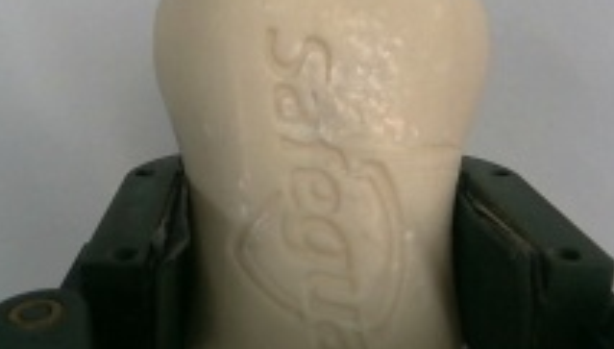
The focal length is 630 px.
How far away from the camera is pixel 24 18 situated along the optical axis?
163 mm

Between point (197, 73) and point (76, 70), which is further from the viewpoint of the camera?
point (76, 70)

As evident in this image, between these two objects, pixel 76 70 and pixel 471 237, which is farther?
pixel 76 70

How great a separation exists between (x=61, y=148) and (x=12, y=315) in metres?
0.106

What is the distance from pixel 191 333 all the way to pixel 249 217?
20 millimetres

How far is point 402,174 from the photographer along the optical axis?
81 millimetres

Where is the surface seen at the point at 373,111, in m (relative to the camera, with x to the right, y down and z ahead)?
(0.008, -0.008, 0.079)

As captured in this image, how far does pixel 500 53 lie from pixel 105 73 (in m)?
0.108

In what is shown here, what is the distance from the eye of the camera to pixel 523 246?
7.6 cm

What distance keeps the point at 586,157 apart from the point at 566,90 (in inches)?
0.75

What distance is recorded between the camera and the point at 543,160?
176 mm

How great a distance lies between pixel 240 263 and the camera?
0.079 m

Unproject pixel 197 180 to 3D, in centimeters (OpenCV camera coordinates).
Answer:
(-1.5, 0.1, 8.3)

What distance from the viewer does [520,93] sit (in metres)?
0.176

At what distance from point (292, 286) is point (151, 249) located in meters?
0.018

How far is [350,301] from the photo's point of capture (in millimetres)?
79

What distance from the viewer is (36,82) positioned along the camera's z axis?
0.163 metres

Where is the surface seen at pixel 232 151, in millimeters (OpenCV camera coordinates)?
(-10, -3, 78)

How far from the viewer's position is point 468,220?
0.086m

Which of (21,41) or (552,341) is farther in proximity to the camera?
(21,41)

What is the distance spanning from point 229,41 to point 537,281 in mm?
46
